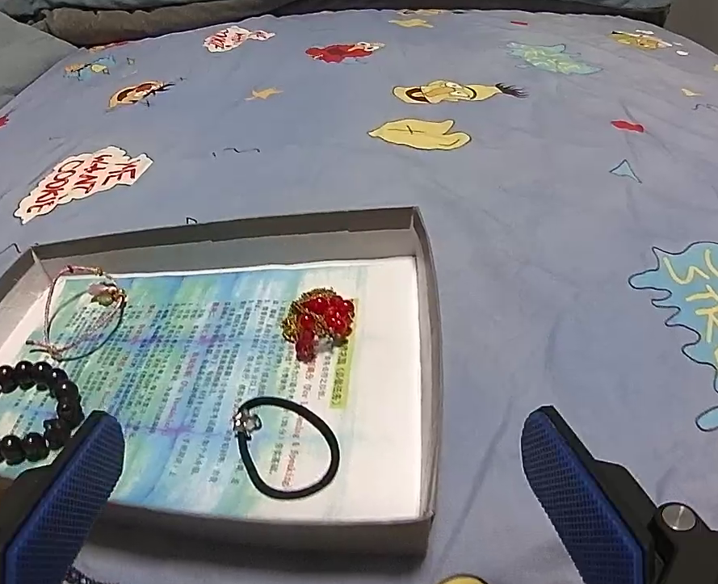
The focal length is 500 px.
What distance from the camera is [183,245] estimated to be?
31.2 cm

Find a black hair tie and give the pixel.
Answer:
(288, 449)

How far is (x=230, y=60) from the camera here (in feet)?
2.535

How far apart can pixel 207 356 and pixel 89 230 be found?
0.722 ft

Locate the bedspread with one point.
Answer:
(526, 203)

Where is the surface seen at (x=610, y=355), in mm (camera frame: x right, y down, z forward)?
(132, 33, 235)

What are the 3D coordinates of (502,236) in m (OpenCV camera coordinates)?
(0.096, -0.036, 0.320)

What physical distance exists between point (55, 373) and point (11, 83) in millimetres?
964

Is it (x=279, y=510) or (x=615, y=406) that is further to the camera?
(x=615, y=406)

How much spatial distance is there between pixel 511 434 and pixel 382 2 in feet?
3.629

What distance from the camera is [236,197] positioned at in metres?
0.400

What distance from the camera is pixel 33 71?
89.3 centimetres

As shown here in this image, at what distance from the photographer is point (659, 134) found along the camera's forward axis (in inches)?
17.17

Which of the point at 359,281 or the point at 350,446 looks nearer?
the point at 350,446

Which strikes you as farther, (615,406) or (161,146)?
(161,146)

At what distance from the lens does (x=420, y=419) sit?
8.34 inches

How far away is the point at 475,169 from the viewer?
1.309ft

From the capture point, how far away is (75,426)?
22.4 cm

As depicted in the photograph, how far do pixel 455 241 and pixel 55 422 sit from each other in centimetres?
26.3
